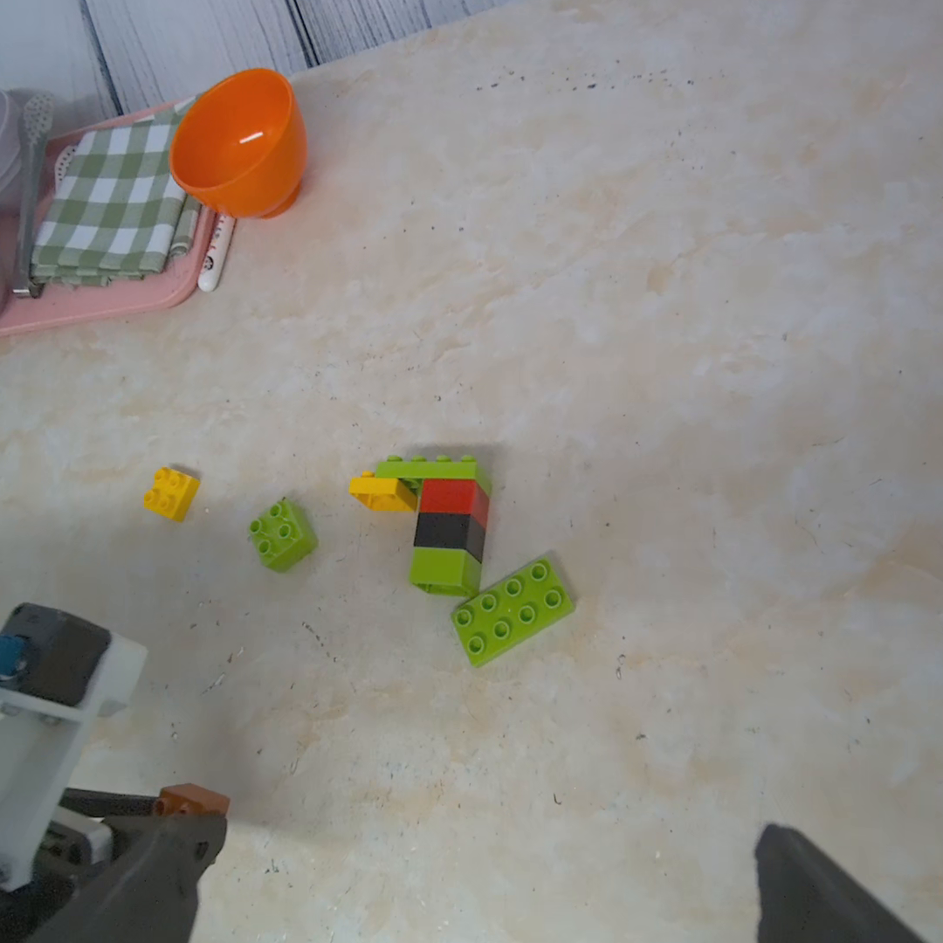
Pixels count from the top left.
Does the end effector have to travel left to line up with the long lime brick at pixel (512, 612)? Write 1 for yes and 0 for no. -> 0
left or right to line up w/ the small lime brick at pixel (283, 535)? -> left
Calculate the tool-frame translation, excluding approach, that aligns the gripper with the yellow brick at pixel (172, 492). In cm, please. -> 22.1 cm left, then 9.0 cm down
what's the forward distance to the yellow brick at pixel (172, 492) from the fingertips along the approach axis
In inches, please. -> 12.4 in
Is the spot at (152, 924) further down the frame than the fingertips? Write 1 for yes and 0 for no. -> 1
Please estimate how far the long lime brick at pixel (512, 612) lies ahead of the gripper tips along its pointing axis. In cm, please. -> 20.2 cm
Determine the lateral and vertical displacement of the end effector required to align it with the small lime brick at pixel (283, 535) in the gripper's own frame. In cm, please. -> 12.4 cm left, then 9.0 cm down
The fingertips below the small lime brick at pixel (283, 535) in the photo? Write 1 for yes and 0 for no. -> 1
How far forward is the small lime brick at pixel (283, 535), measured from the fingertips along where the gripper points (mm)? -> 257 mm
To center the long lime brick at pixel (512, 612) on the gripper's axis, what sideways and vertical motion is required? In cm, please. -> 1.7 cm right, then 10.3 cm down
